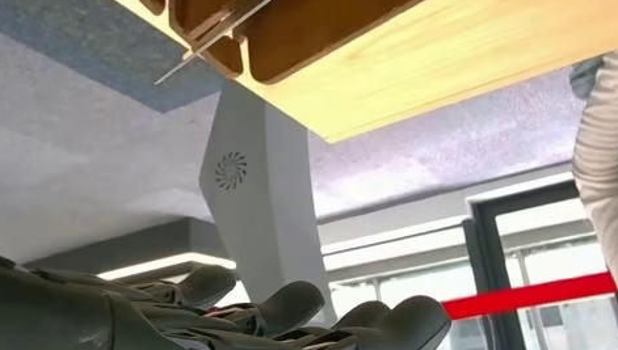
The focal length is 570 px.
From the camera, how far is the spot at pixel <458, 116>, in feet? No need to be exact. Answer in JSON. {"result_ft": 8}
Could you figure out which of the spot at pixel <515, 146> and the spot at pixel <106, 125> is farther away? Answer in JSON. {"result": "spot at pixel <515, 146>"}
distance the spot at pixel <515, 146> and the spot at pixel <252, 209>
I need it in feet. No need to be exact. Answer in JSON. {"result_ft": 6}
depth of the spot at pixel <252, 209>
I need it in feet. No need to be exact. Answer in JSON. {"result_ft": 4}
